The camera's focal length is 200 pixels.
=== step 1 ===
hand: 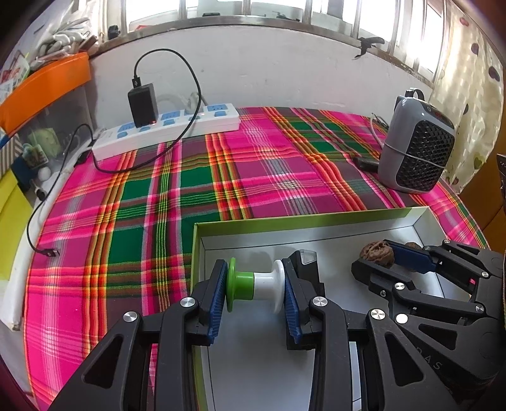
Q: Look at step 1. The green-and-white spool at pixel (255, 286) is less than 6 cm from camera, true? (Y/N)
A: N
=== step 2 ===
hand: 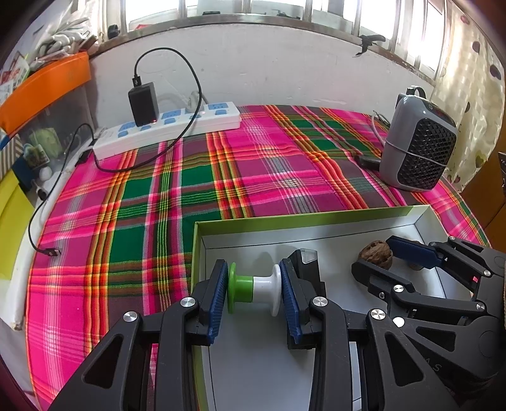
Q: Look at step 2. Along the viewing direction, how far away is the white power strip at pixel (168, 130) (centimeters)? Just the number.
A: 25.6
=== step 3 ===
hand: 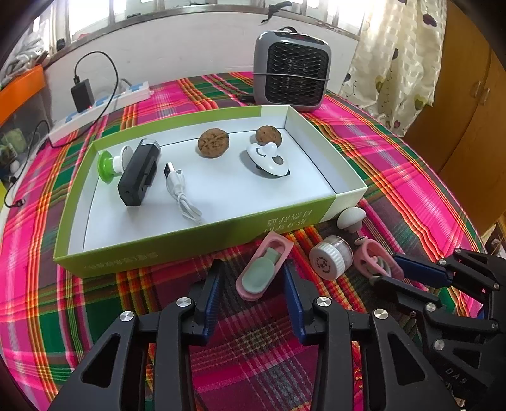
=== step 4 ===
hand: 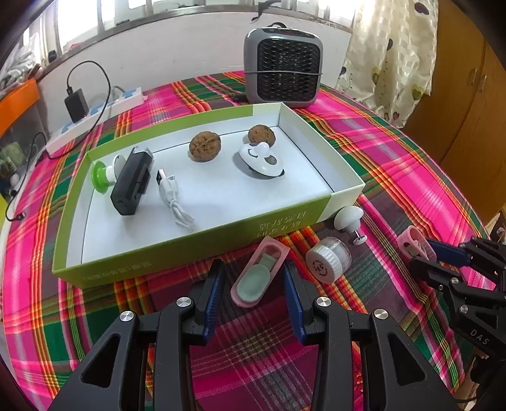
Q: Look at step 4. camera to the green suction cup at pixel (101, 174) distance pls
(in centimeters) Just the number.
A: 14.3
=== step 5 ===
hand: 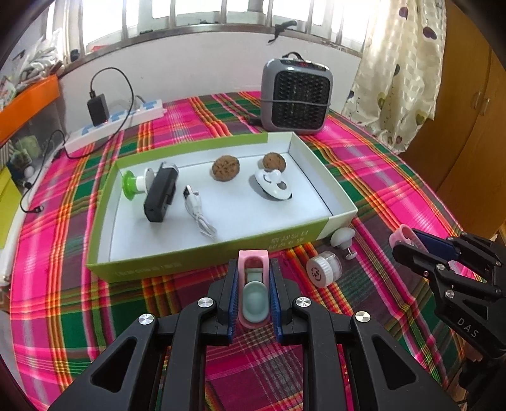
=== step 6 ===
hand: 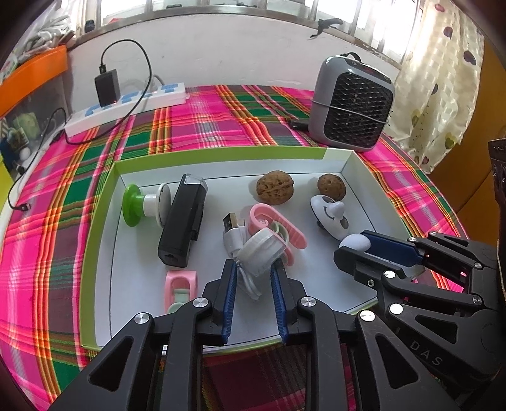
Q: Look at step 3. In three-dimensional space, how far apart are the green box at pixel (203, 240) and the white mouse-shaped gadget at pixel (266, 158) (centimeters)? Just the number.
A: 9.1
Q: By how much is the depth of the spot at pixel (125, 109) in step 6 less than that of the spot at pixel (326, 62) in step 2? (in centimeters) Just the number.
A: 8.9
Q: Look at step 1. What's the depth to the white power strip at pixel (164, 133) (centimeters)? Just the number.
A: 25.5
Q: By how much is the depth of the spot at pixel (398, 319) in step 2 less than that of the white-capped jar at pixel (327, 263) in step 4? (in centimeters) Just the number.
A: 4.0
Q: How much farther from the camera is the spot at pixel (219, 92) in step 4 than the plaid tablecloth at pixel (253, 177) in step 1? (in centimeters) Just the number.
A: 10.1
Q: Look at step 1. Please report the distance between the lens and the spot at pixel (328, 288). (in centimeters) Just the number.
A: 13.5
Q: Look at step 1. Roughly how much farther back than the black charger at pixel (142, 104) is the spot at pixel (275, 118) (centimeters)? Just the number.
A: 11.1
